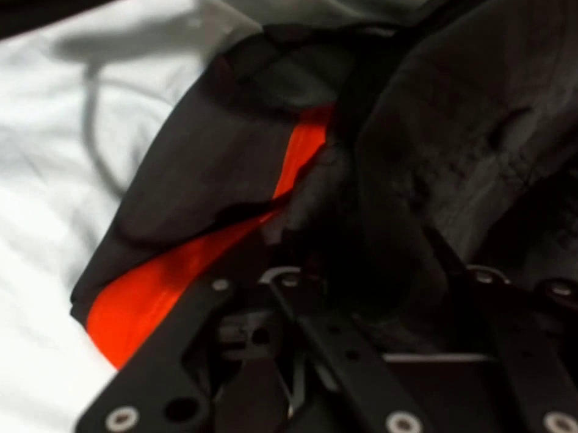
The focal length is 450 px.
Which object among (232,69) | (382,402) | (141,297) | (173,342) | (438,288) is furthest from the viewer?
(232,69)

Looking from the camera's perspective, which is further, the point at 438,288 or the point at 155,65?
the point at 155,65

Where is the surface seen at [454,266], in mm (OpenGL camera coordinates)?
(51, -15, -136)

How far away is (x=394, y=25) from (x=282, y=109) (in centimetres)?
6.1

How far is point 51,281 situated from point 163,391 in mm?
131

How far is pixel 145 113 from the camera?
0.598ft

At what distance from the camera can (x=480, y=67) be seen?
0.15 m

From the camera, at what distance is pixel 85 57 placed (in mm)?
175

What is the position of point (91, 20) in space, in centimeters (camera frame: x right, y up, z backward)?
(-7.5, 7.5, -17.3)

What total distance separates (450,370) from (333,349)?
25 millimetres

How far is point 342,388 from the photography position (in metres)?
0.08

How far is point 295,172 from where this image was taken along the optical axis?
18.1cm

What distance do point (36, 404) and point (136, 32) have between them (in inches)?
6.61

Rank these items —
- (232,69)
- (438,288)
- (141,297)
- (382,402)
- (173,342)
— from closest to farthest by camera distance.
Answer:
(382,402)
(173,342)
(438,288)
(141,297)
(232,69)

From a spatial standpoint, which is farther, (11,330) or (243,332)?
(11,330)

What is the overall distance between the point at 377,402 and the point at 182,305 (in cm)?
6.0

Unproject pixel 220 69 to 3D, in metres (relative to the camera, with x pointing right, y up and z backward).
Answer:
(-0.027, 0.057, -0.174)

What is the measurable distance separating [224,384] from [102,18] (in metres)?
0.14

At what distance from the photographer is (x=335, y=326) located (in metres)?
0.10

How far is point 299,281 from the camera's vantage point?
0.12m

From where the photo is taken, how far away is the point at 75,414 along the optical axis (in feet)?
0.68

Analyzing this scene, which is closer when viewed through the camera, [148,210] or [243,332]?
[243,332]

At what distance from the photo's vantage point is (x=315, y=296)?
0.12 m
